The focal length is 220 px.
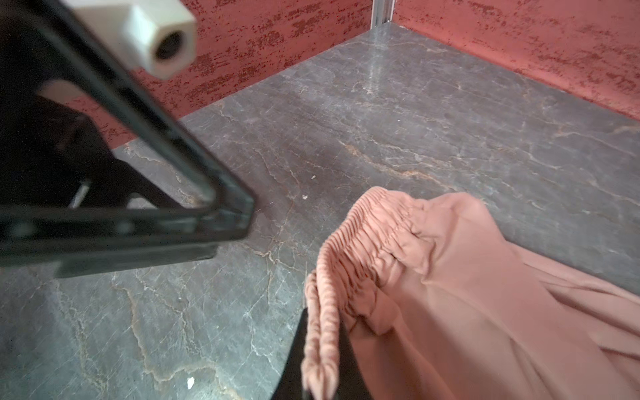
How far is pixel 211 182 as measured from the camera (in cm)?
6.8

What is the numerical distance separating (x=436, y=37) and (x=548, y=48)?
0.194 metres

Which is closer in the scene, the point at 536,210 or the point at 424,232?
the point at 424,232

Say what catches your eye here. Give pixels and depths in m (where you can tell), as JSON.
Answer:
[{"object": "dark grey marbled tabletop", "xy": [415, 121], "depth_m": 0.319}, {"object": "dusty pink fabric shorts", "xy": [467, 294]}]

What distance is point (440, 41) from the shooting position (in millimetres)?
431

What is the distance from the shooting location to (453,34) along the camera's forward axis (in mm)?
444

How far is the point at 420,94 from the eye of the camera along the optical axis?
0.351 metres

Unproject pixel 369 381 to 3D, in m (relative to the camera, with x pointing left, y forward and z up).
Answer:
(-0.028, 0.115, -0.090)

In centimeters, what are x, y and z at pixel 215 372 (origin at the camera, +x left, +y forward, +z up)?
(8.0, 18.0, -13.4)

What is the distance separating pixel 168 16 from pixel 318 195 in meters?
0.190

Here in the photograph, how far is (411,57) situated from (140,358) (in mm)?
535

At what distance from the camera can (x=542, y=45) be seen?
0.348 m

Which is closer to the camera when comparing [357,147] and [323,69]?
[357,147]

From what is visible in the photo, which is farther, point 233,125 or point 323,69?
point 323,69

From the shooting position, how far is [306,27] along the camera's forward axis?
462 millimetres

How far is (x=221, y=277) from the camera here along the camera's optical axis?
0.726 feet

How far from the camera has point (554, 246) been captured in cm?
21.0

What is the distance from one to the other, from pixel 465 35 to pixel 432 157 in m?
0.312
